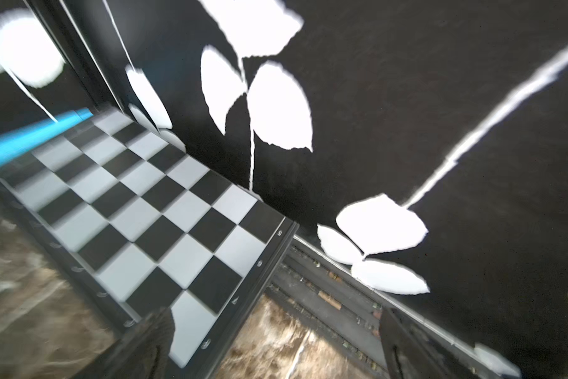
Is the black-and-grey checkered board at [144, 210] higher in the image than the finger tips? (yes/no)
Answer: Yes.
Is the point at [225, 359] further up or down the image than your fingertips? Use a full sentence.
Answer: In the image, the point at [225, 359] appears further down.
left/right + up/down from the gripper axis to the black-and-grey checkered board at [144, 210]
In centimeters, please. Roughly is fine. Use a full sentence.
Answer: It's 15 cm to the left and 4 cm down in the gripper's frame.
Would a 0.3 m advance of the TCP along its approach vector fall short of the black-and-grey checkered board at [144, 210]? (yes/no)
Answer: no
